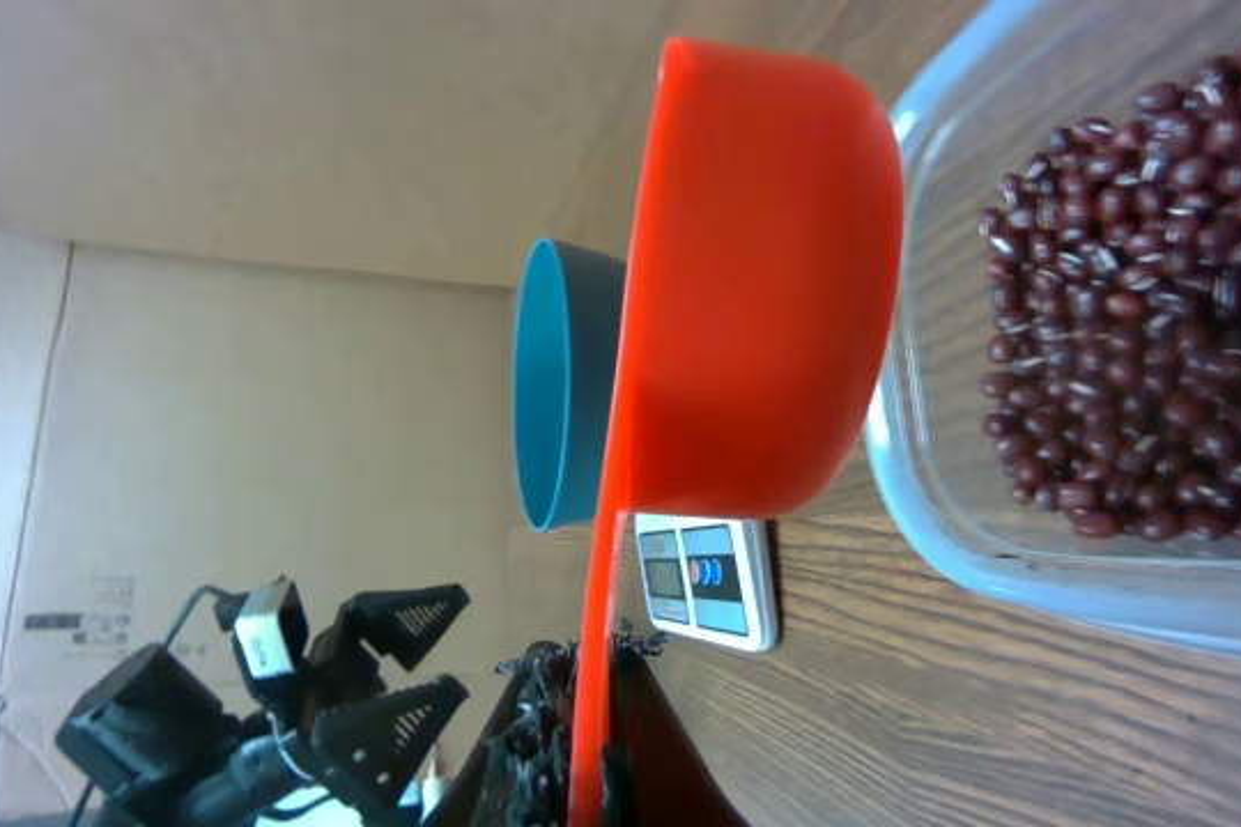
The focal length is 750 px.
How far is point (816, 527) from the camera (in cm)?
33.2
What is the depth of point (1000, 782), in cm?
22.8
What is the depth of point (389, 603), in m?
0.513
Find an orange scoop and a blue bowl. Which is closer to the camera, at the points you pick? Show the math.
Orange scoop: at (764, 249), depth ≈ 9.4 cm
Blue bowl: at (571, 302), depth ≈ 35.6 cm
Depths: 9.4 < 35.6
Closer: orange scoop
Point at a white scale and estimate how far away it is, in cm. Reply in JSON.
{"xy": [704, 552], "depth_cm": 39.8}
